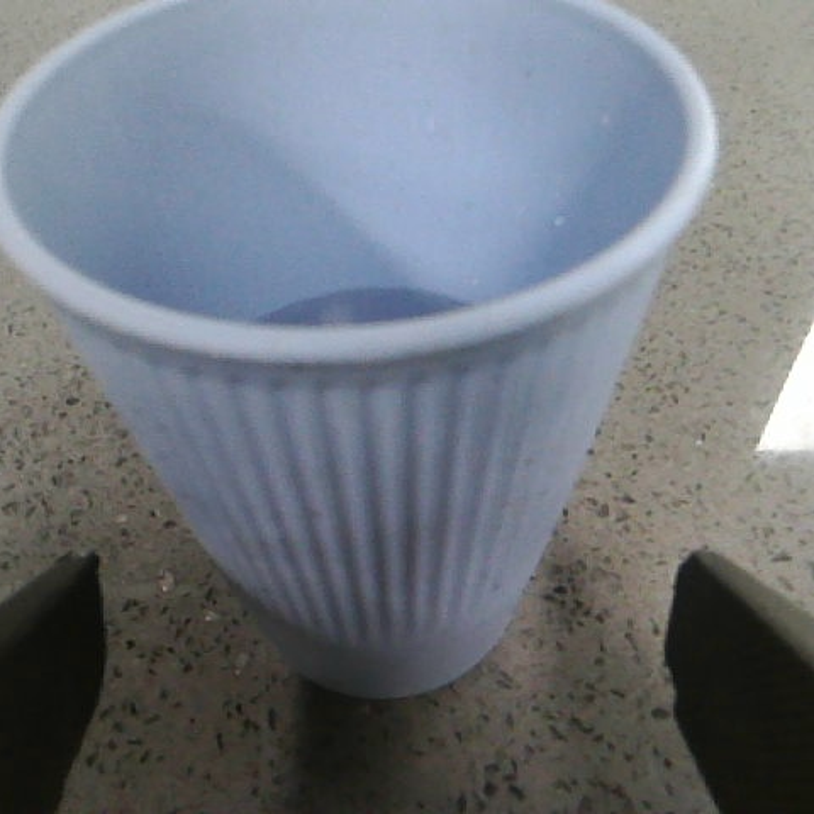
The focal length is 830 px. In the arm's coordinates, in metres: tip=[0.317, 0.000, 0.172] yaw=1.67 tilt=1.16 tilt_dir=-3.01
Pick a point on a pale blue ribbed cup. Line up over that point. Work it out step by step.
Pale blue ribbed cup: pixel (346, 245)
Spot straight below the gripper: (404, 614)
Offset right in the image ≈ -0.007 m
Offset up in the image ≈ 0.067 m
Image right, in the arm's axes = (cos(yaw), sin(yaw)) = (cos(1.67), sin(1.67)) = (-0.099, 0.995)
Image up, in the arm's axes = (-sin(yaw), cos(yaw)) = (-0.995, -0.099)
Move = offset right × image right + offset up × image up = -0.007 × (-0.099, 0.995) + 0.067 × (-0.995, -0.099) = (-0.066, -0.014) m
Goal = tip + move = (0.317, 0.000) + (-0.066, -0.014) = (0.251, -0.014) m
Distance to move = √((-0.066)² + (-0.014)²) = 0.067 m
Lined up before the move (within 0.02 m)? 0.067 ≥ 0.02, so no
